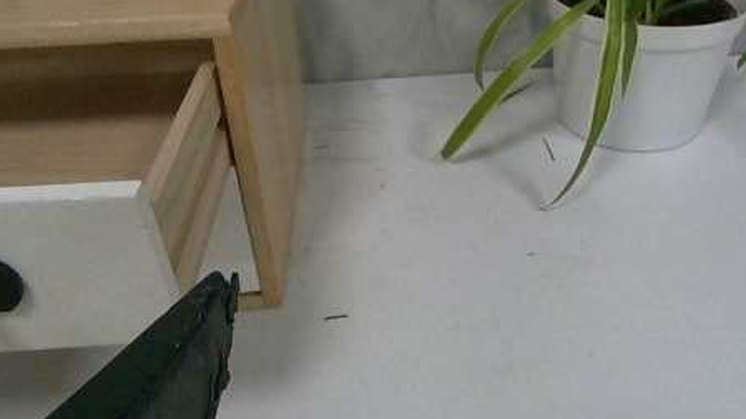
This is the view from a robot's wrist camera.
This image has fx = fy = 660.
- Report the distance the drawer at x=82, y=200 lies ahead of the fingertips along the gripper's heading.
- For the fingertips to be even with the drawer at x=82, y=200, the arm must advance 0.113 m.
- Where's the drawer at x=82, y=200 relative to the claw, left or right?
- To reach the drawer at x=82, y=200, the hand has to go left.
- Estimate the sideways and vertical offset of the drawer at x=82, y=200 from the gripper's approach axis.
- To center the drawer at x=82, y=200 on the tool axis, the gripper moves 0.129 m left and 0.070 m down.
